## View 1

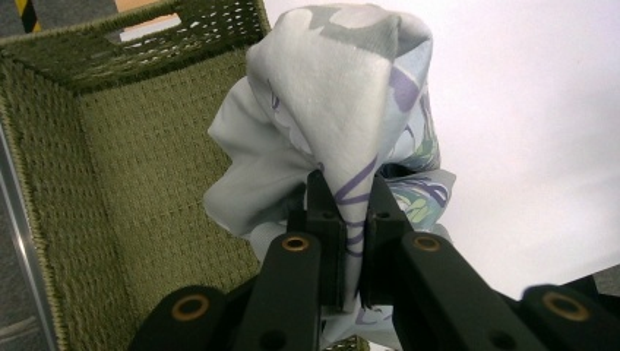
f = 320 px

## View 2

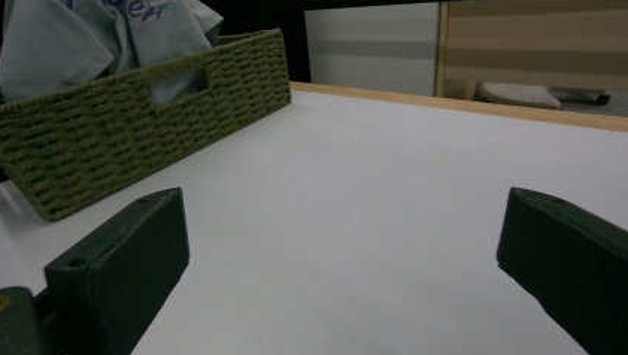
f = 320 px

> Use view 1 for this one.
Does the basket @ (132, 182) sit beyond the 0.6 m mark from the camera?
No
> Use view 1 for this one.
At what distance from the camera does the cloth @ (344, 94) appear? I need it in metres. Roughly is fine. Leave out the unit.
0.09
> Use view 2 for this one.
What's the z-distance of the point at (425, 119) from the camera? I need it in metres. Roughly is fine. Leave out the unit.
0.43
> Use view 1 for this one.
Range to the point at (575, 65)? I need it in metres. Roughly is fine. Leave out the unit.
0.43
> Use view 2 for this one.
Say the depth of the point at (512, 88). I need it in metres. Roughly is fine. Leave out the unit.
1.75
